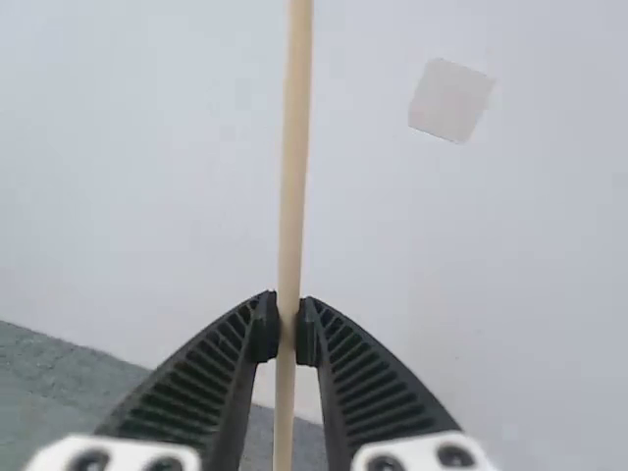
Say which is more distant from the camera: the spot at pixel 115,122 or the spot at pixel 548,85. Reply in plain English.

It would be the spot at pixel 115,122.

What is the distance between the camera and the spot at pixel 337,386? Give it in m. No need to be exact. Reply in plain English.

Roughly 0.09 m.

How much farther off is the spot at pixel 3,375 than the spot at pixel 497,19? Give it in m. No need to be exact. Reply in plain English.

That's about 0.11 m.

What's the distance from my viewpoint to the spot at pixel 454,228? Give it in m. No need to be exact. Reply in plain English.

The camera is 0.41 m from the spot at pixel 454,228.

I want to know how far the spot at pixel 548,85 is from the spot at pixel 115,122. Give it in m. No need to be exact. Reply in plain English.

Somewhere around 0.40 m.

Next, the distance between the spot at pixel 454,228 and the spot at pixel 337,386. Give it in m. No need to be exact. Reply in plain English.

It comes to 0.34 m.

